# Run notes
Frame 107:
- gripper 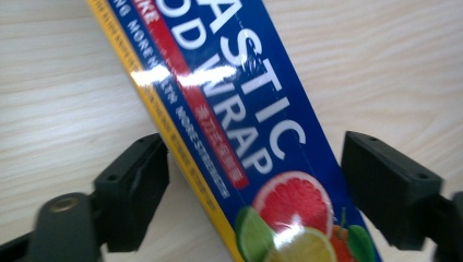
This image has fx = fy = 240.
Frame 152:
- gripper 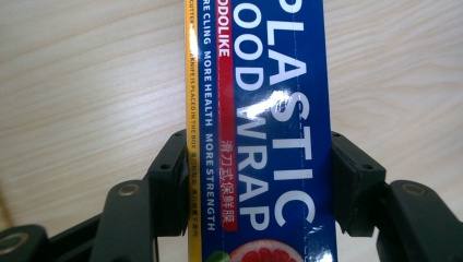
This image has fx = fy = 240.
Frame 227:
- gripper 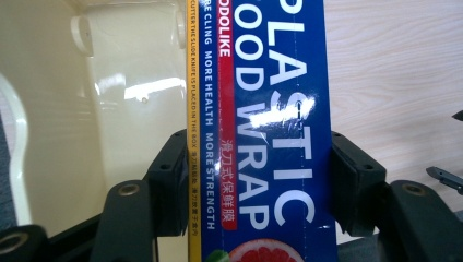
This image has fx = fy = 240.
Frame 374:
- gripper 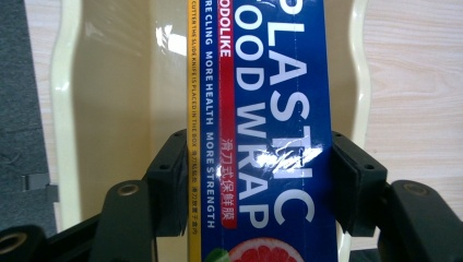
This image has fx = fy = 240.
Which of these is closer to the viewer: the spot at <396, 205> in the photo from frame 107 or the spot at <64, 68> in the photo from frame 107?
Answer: Going with the spot at <396, 205> in the photo from frame 107.
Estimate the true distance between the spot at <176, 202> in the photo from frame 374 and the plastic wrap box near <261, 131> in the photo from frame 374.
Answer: About 4.0 cm, straight-line.
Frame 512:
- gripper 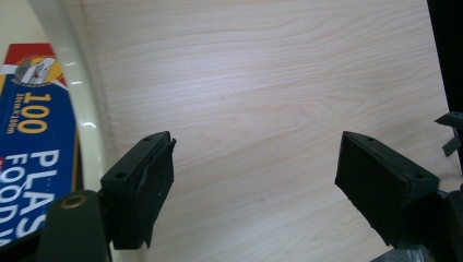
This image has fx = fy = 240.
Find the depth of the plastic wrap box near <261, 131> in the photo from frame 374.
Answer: Approximately 9.1 cm.
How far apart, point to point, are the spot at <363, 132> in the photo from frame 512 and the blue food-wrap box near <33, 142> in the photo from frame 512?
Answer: Around 38.9 cm.
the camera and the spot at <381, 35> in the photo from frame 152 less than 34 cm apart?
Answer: yes
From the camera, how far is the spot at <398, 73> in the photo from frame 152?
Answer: It's 19.2 cm away.
